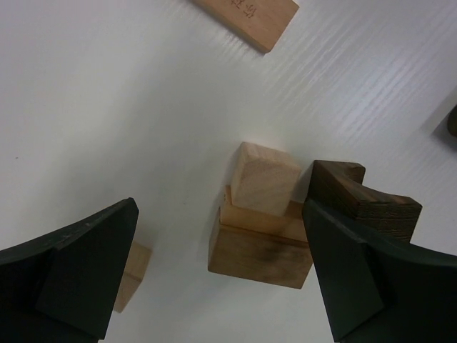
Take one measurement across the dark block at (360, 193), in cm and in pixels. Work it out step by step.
Actual size ≈ 6.2 cm
Opposite edges: (313, 170), (416, 222)
Size in the image = √((416 − 313)² + (222 − 170)²) = 115 px
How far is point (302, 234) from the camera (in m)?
0.163
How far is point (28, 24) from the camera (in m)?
0.142
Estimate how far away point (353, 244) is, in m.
0.090
